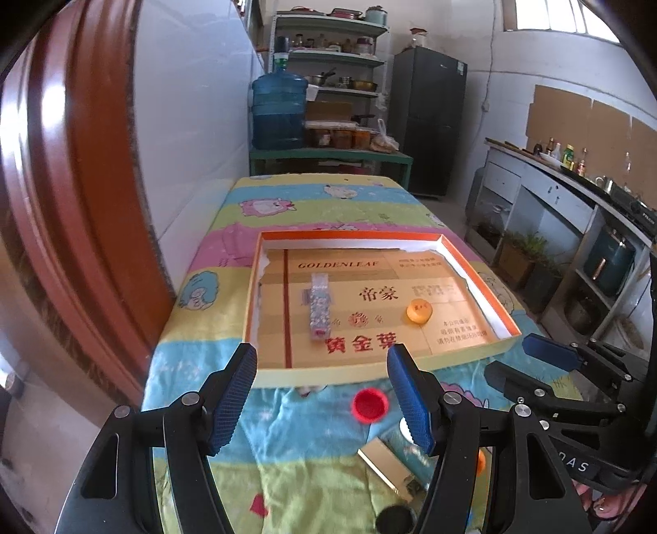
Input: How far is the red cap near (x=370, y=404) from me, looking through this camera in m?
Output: 0.197
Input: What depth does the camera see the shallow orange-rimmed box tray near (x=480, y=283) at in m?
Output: 0.305
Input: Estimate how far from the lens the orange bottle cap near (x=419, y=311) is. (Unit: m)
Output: 0.275
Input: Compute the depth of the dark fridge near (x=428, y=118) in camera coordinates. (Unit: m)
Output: 1.770
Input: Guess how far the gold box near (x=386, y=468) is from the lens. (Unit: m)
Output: 0.144
